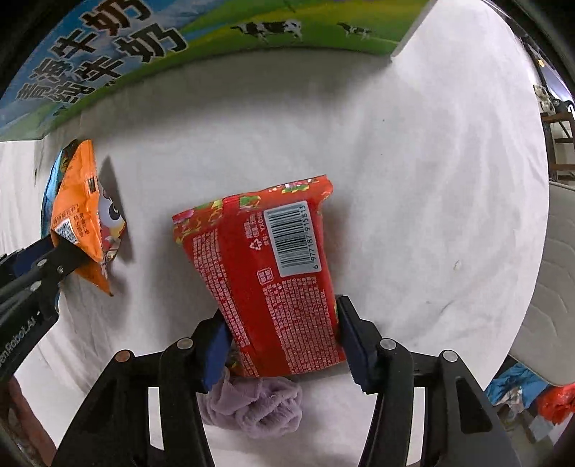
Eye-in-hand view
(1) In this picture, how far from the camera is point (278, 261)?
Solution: 0.088 meters.
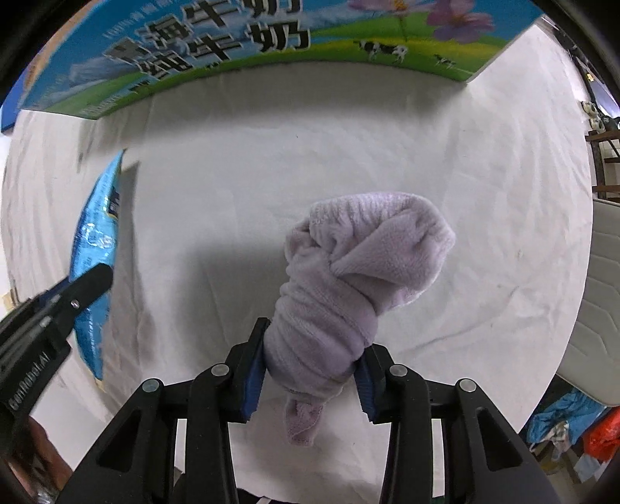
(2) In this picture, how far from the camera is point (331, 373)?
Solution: 0.083 meters.
